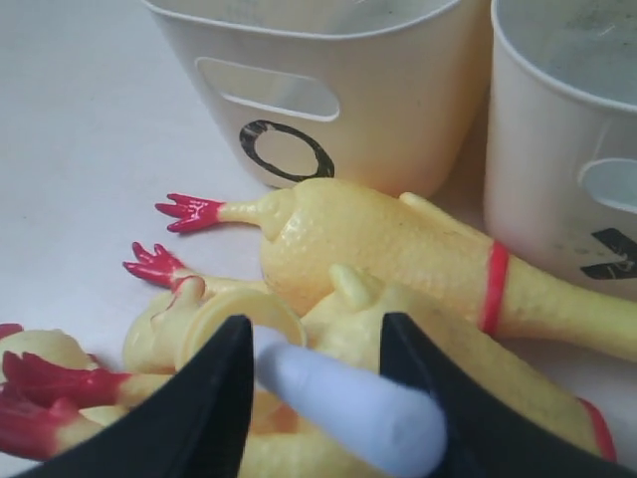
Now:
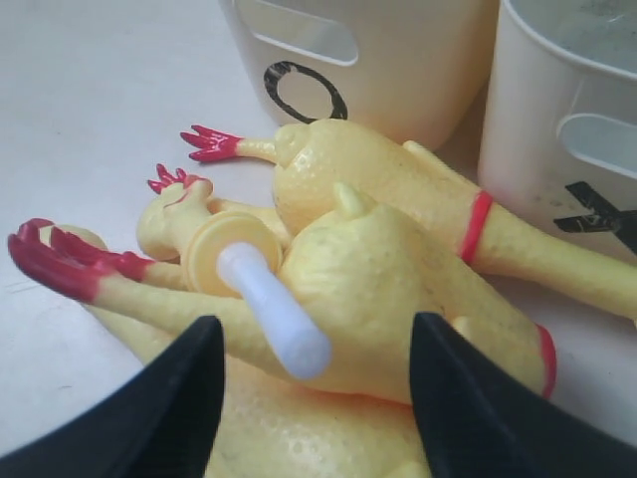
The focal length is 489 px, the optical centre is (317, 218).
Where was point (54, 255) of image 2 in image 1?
[2, 403]
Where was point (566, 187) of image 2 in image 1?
[593, 234]
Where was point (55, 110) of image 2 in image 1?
[19, 190]
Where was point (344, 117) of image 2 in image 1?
[332, 172]
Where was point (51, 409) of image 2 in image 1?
out of view
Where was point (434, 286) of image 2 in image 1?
hidden
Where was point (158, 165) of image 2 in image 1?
[134, 244]
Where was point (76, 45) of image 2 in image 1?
[38, 117]
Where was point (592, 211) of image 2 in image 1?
[625, 257]
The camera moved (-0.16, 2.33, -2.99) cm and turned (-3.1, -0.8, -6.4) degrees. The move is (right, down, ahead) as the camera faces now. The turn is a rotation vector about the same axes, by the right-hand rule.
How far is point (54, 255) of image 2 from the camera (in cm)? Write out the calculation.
In image 1: (2, 403)
Lens distortion: small
Corrected for the turn = (2, 403) rotated by (3.1, 0.8, 6.4) degrees = (0, 337)
Parallax in y = 337 - 255 = 82 px
Pixels from centre = 337 - 218 = 119 px
Depth = (focal length × move down - pixels from centre × move ahead) / parallax = (489 × 2.33 - 119 × (-2.99)) / 82 = (1139.37 - (-355.81)) / 82 = 1495.18 / 82 = 18.2 cm
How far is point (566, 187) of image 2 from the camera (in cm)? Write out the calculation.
In image 1: (593, 234)
Lens distortion: small
Corrected for the turn = (593, 234) rotated by (3.1, 0.8, 6.4) degrees = (599, 239)
Parallax in y = 239 - 187 = 52 px
Pixels from centre = 239 - 218 = 21 px
Depth = (focal length × move down - pixels from centre × move ahead) / parallax = (489 × 2.33 - 21 × (-2.99)) / 52 = (1139.37 - (-62.79)) / 52 = 1202.16 / 52 = 23.1 cm
